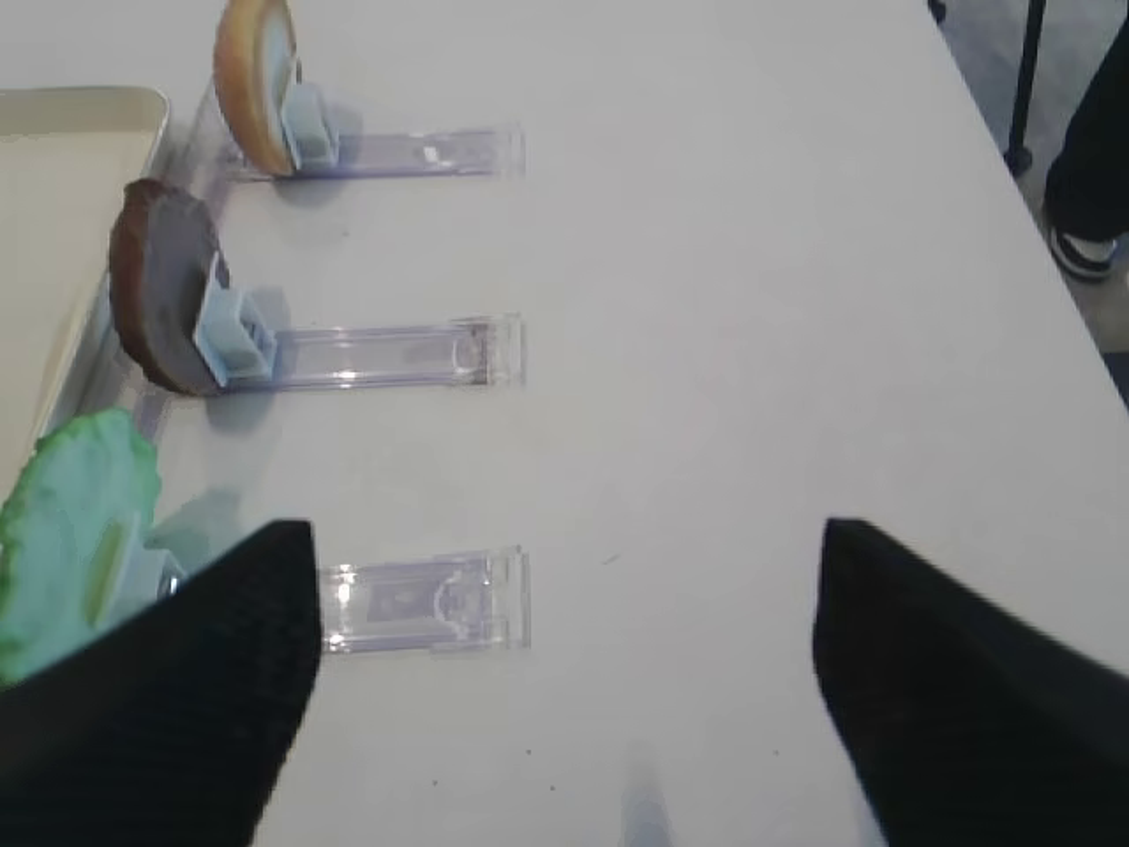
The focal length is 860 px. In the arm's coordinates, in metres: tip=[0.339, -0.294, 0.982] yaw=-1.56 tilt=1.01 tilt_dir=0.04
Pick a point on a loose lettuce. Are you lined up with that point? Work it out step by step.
Loose lettuce: pixel (71, 532)
Spot straight below the gripper: (583, 837)
Offset right in the picture ≈ -0.161 m
Offset up in the picture ≈ 0.075 m
Picture right, in the arm's axes = (cos(yaw), sin(yaw)) = (cos(-1.56), sin(-1.56)) = (0.011, -1.000)
Picture up, in the arm's axes = (-sin(yaw), cos(yaw)) = (1.000, 0.011)
Move = offset right · picture right + offset up · picture up = -0.161 · (0.011, -1.000) + 0.075 · (1.000, 0.011) = (0.073, 0.162) m
Goal = tip + move = (0.339, -0.294) + (0.073, 0.162) = (0.412, -0.132) m
Distance to move = √(0.073² + 0.162²) = 0.178 m
Lined up (within 0.02 m)? 0.178 ≥ 0.02, so no
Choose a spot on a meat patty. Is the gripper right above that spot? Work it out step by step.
Meat patty: pixel (161, 284)
Spot straight below the gripper: (583, 837)
Offset right in the picture ≈ -0.166 m
Offset up in the picture ≈ 0.186 m
Picture right, in the arm's axes = (cos(yaw), sin(yaw)) = (cos(-1.56), sin(-1.56)) = (0.011, -1.000)
Picture up, in the arm's axes = (-sin(yaw), cos(yaw)) = (1.000, 0.011)
Move = offset right · picture right + offset up · picture up = -0.166 · (0.011, -1.000) + 0.186 · (1.000, 0.011) = (0.184, 0.168) m
Goal = tip + move = (0.339, -0.294) + (0.184, 0.168) = (0.523, -0.126) m
Distance to move = √(0.184² + 0.168²) = 0.249 m
Lined up (within 0.02 m)? 0.249 ≥ 0.02, so no
